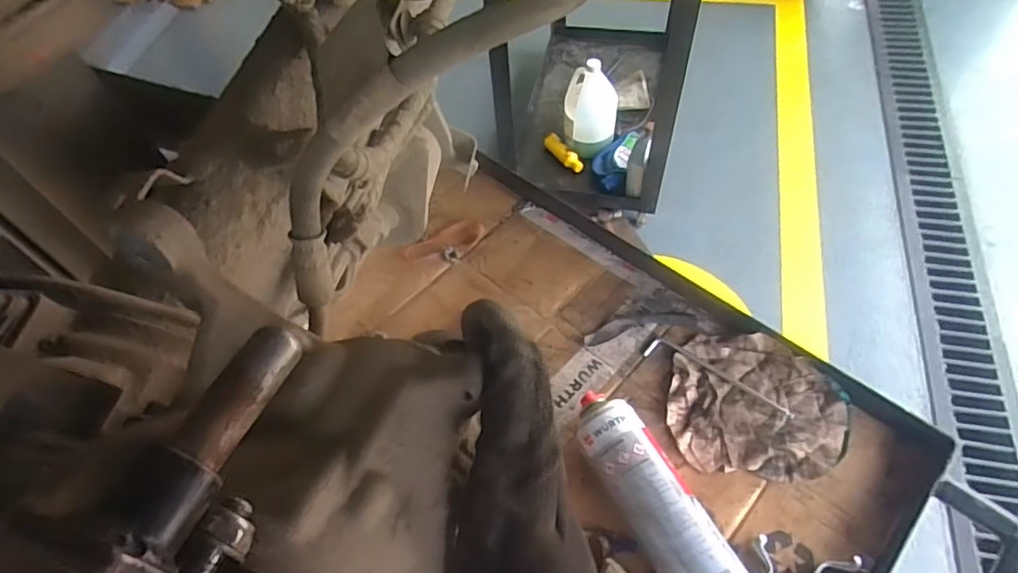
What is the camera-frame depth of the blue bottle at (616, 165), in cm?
183.1
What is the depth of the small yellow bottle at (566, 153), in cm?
188.8
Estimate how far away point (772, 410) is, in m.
0.621
